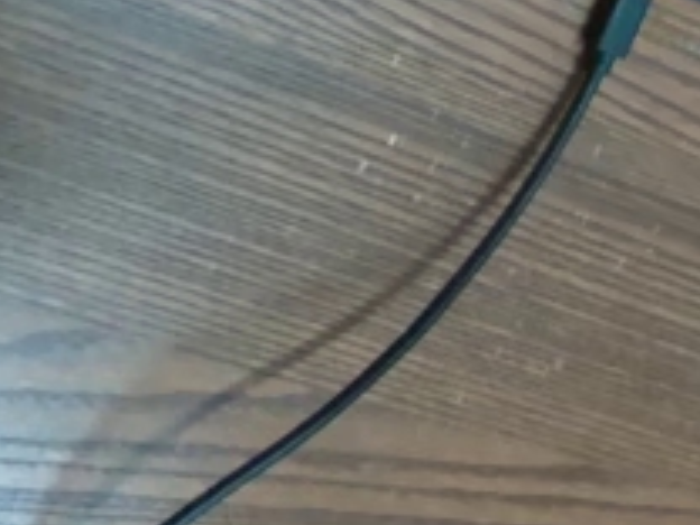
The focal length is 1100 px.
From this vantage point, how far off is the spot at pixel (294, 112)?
About 11.9 in.

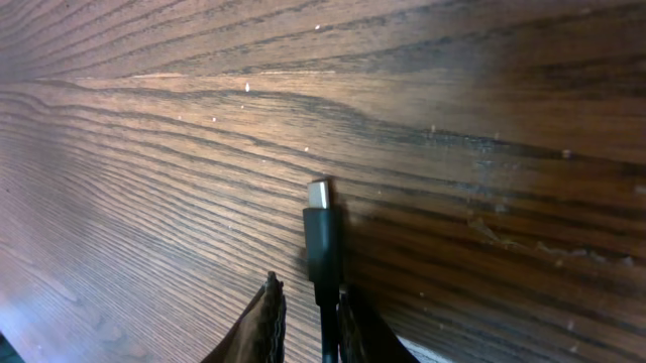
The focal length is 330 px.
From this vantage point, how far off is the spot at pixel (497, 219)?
About 2.7 in.

